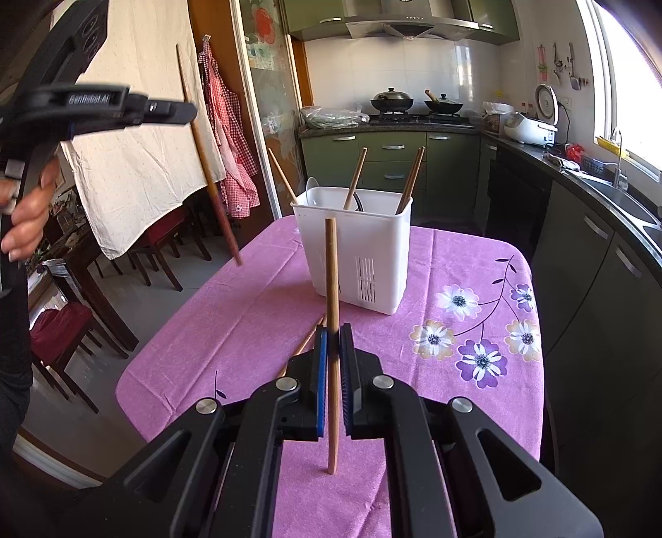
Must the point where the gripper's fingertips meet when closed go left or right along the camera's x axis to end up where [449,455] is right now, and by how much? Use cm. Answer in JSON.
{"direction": "right", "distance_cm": 3.5}

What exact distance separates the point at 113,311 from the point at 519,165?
236.0 cm

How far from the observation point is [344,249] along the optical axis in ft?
1.027

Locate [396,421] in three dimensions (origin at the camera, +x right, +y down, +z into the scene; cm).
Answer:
(1.9, 4.2, 6.1)

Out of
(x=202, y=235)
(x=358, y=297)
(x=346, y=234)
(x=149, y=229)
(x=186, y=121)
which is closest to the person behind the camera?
(x=186, y=121)

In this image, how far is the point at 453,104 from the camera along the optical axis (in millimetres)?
1385

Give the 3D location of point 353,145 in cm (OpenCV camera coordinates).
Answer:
(17.6, -87.9, 160.0)

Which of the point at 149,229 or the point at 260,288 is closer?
the point at 260,288

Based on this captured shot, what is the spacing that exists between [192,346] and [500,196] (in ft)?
5.098

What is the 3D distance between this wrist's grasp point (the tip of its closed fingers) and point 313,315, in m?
0.248

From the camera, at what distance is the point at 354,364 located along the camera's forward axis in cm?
9.0

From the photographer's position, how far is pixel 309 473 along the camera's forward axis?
0.199 meters

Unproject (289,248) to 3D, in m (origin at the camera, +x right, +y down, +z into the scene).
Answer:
(-0.082, -0.053, 0.534)

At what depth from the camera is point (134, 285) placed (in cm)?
185.5

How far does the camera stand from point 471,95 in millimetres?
1535

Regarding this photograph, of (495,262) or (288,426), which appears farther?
(495,262)

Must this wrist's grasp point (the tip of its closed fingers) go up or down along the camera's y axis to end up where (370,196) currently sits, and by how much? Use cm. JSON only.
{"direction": "up", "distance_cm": 13.4}

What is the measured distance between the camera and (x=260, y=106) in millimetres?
1129

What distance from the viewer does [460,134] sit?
1.375 metres

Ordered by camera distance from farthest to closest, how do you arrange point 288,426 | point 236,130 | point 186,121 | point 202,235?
point 202,235 → point 236,130 → point 186,121 → point 288,426

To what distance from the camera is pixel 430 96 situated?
1307 mm

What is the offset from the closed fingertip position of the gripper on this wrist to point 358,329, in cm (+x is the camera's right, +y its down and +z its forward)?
(4.0, 4.1, 21.3)

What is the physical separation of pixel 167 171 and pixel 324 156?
1.109m

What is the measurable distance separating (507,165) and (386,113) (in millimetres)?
1049

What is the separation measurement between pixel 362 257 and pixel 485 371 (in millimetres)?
214

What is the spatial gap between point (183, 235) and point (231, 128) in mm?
1575

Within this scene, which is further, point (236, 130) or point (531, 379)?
point (236, 130)
